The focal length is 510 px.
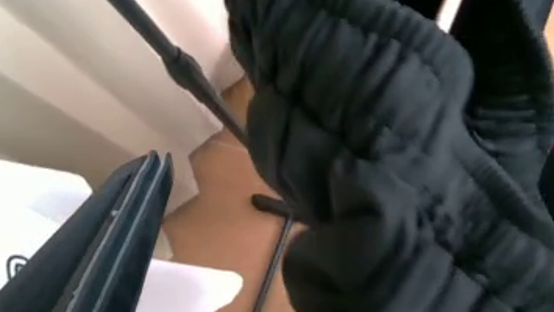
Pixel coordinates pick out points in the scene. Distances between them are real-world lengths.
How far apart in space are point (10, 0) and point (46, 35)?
0.316 feet

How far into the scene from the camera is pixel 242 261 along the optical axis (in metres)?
1.34

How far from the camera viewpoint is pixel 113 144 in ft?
3.52

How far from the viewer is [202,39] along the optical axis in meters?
1.35

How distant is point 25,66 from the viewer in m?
0.86

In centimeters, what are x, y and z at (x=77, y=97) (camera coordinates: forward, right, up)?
(99.6, -37.0, 10.9)

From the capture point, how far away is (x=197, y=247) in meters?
1.40

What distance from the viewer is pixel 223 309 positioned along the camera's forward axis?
1.30 meters

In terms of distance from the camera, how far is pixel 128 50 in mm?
1089

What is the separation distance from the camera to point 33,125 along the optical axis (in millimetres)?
919

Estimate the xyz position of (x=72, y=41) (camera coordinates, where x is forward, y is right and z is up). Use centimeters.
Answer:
(99.6, -37.6, 21.3)

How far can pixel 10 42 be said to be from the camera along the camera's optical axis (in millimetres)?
839

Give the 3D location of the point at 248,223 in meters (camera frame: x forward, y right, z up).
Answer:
(1.379, -0.072, -0.181)

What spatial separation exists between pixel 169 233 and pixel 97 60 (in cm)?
54.7
